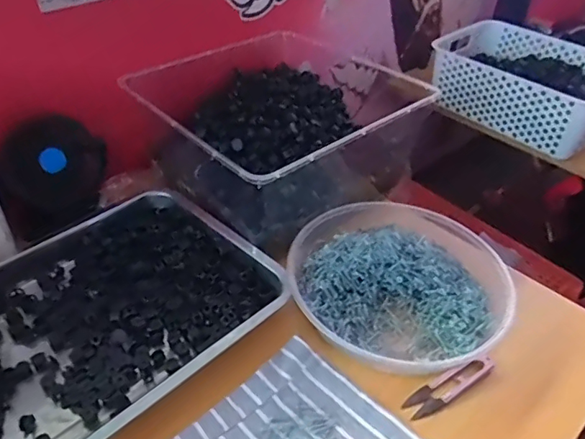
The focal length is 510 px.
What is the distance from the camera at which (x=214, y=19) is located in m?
0.69

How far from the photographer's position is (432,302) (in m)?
0.54

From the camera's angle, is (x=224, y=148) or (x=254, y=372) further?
(x=224, y=148)

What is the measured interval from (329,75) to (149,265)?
1.777 ft

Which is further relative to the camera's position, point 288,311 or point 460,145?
point 460,145

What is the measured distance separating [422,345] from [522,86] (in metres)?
0.53

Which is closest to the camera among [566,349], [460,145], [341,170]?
[566,349]

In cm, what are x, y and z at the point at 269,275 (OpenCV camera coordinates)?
(-2.5, 5.9, 54.1)

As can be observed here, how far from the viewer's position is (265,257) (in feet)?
1.79

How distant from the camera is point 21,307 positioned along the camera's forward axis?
1.693ft

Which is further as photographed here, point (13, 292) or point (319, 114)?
point (319, 114)

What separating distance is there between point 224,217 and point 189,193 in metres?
0.07

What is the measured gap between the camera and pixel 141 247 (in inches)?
22.71

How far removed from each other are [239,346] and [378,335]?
14.1 centimetres

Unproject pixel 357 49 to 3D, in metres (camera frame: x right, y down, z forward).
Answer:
(0.119, -0.312, 0.943)

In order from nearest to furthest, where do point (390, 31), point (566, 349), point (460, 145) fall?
point (566, 349) < point (390, 31) < point (460, 145)

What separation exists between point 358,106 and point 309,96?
0.35 m

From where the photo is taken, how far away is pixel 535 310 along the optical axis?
1.938 ft

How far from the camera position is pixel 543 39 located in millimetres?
967

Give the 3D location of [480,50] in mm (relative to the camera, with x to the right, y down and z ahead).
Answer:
(369, -333, 1029)

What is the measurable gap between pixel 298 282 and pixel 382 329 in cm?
9.8

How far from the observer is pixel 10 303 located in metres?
0.52

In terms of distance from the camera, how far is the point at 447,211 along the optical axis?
102.5 centimetres
